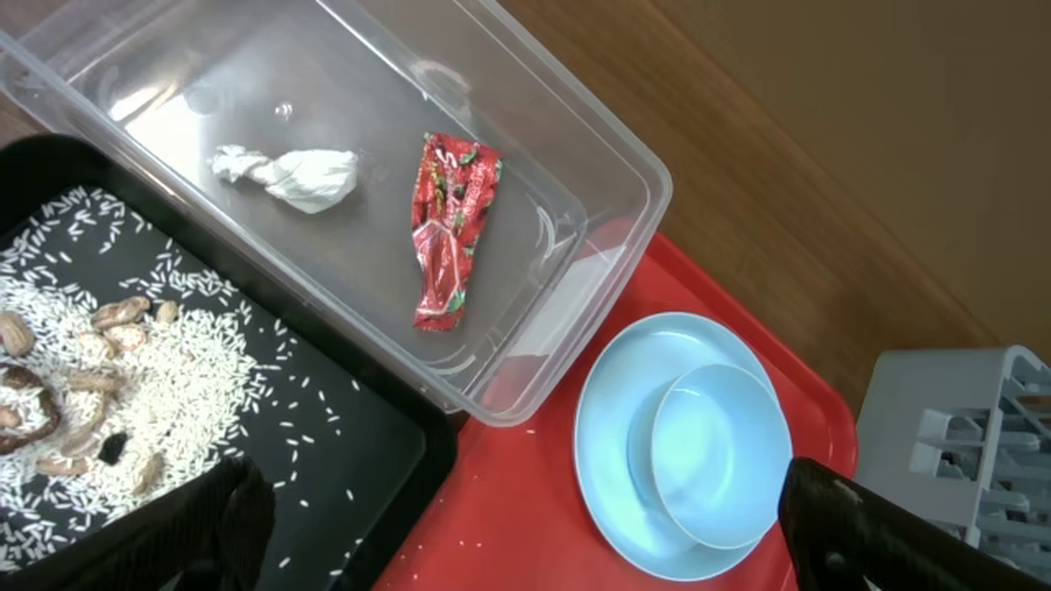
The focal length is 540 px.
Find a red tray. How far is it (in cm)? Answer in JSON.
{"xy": [504, 536], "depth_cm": 33.6}
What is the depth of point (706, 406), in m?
0.414
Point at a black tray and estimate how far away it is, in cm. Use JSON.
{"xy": [388, 458], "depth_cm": 31.9}
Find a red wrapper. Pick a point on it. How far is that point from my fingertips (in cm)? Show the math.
Where the fingertips would meet: at (521, 485), depth ≈ 9.5 cm
Red wrapper: at (457, 178), depth ≈ 36.1 cm
Forward = object depth - fingertip depth = 36.1 - 9.5 = 26.6 cm
Right of the fingertips ≈ -4.6 cm
Down from the fingertips ≈ -11.4 cm
Total distance = sqrt(forward^2 + right^2 + down^2) = sqrt(26.6^2 + (-4.6)^2 + (-11.4)^2) = 29.3 cm
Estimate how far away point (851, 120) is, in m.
0.540
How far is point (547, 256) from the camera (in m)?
0.387
